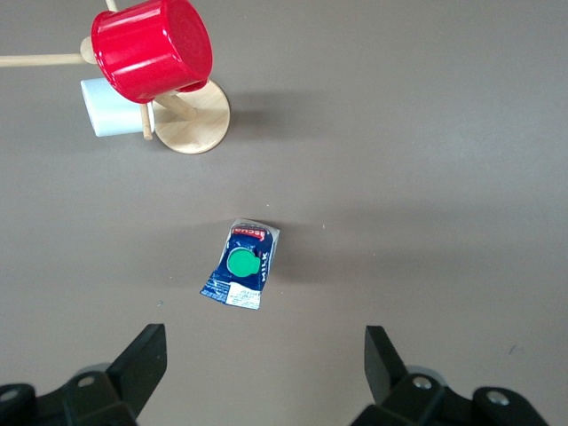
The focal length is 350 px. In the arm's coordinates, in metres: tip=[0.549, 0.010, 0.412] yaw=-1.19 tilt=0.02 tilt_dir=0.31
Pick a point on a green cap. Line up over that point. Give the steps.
Green cap: pixel (243, 264)
Spot straight below the gripper: (280, 235)
Error right in the picture: about -0.039 m
Error up in the picture: about -0.006 m
Picture right, in the arm's axes = (cos(yaw), sin(yaw)) = (cos(-1.19), sin(-1.19)) = (0.372, -0.928)
Picture up, in the arm's axes = (-sin(yaw), cos(yaw)) = (0.928, 0.372)
Move = error right * picture right + error up * picture up = -0.039 * (0.372, -0.928) + (-0.006) * (0.928, 0.372) = (-0.020, 0.034) m
Target = tip + move = (0.549, 0.010) + (-0.020, 0.034) = (0.529, 0.044) m
Length of the move = sqrt((-0.020)^2 + 0.034^2) = 0.039 m
Already lined up (within 0.02 m)? 0.039 >= 0.02, so no
